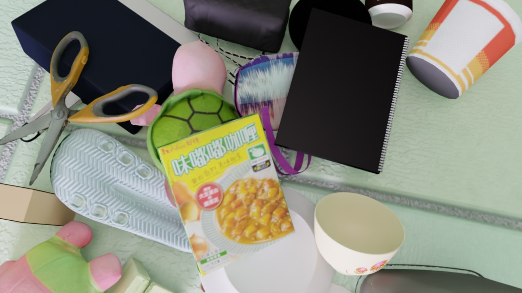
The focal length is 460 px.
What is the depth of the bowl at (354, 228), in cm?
60.3
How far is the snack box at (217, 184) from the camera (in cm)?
57.6
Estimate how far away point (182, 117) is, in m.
0.59
